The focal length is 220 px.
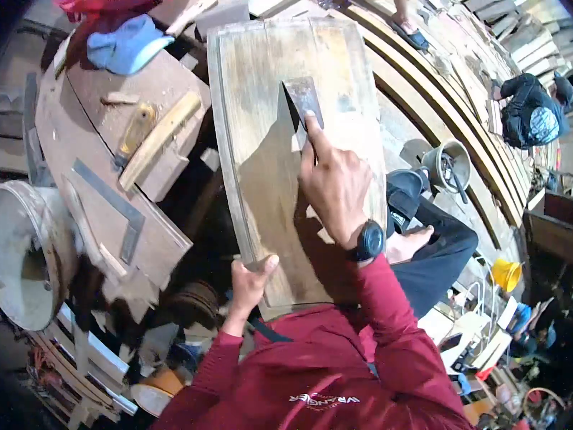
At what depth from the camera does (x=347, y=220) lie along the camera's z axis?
0.883 ft

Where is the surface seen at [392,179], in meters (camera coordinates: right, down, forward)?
(0.258, -0.085, 0.484)

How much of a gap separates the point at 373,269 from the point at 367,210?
121mm

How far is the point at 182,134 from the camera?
12.29 inches

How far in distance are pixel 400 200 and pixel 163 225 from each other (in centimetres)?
52.1

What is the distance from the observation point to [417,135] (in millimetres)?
1081

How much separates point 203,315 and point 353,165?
0.914 metres

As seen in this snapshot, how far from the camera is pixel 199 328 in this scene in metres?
0.850

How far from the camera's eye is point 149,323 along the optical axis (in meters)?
0.686

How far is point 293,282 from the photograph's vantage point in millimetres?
393

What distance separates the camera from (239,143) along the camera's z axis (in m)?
0.312

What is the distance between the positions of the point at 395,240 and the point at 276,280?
1.084ft

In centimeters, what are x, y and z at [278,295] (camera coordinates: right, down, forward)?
(-1.6, 15.4, 40.1)

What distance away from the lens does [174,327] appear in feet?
2.449

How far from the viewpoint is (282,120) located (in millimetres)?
310

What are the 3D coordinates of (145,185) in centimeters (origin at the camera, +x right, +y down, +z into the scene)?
(-24.6, -5.0, 32.4)

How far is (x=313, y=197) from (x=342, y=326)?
0.291 m
